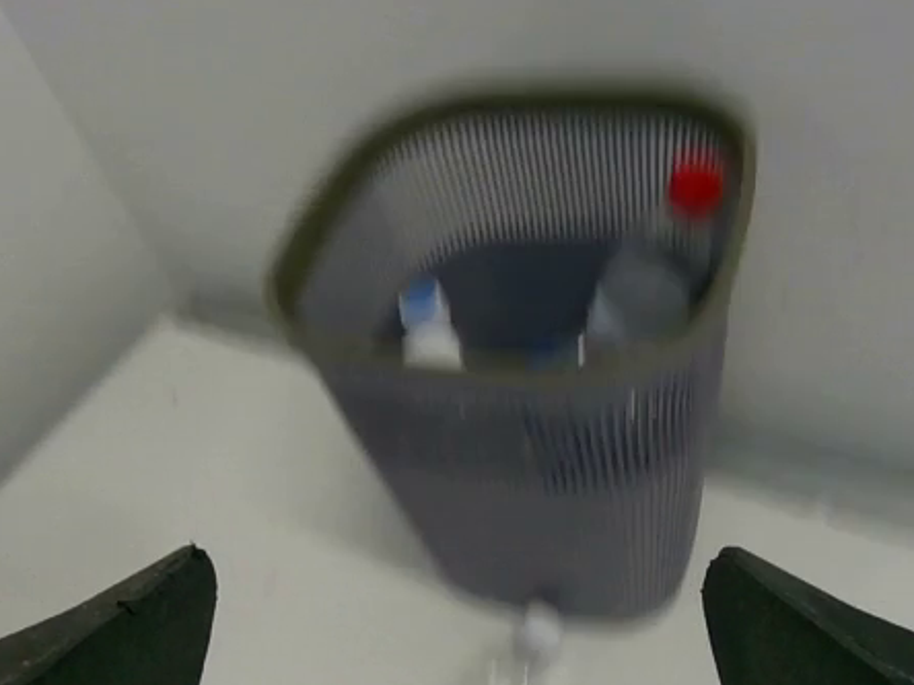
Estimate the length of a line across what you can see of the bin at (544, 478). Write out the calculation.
True size ≈ 33.9 cm
Opposite edges: (453, 578), (535, 91)
Apparent size = √((535 - 453)² + (578 - 91)²) = 494 px
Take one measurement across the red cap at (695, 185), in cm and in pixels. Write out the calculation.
True size ≈ 3.4 cm
Opposite edges: (695, 159), (695, 217)
Apparent size = 217 - 159 = 58 px
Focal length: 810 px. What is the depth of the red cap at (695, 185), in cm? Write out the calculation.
Distance = focal length · true size / apparent size = 810 · 3.4 / 58 = 47.5 cm
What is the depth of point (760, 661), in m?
0.122
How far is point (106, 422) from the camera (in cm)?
85.8
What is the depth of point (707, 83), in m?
0.497
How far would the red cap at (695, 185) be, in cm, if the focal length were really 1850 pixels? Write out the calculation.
Distance = focal length · true size / apparent size = 1850 · 3.4 / 58 = 108.4 cm
